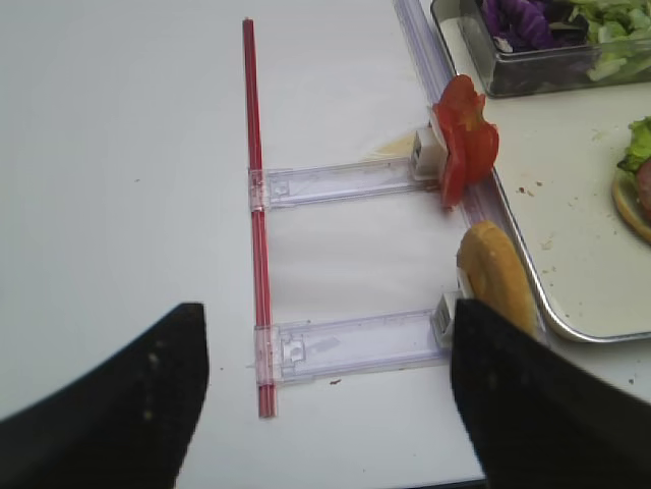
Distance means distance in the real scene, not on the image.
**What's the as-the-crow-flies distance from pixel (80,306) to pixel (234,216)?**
4.9 inches or so.

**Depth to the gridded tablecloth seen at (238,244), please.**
I can't answer that: there isn't a gridded tablecloth in the photo.

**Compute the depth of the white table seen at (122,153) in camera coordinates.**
Around 17.1 inches.

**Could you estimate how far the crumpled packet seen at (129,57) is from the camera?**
The camera can't see the crumpled packet from here.

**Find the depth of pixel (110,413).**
Approximately 2.8 inches.

